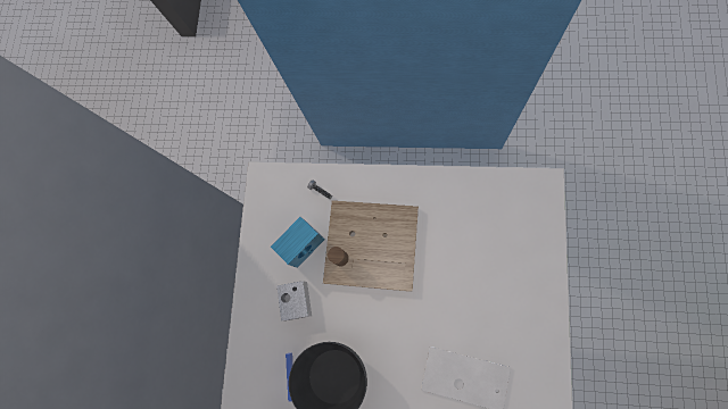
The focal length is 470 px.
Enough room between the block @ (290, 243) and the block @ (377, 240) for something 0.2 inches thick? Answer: Yes
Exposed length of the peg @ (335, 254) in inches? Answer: 2.6 inches
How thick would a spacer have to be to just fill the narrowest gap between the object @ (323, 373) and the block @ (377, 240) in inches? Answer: 4.6 inches
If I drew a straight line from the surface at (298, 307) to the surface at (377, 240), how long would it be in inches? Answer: 8.5 inches
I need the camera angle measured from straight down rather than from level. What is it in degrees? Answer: 14 degrees
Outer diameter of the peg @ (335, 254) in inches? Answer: 1.3 inches
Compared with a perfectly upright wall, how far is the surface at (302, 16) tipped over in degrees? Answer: 0 degrees
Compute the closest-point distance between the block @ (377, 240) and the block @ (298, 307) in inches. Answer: 1.5 inches
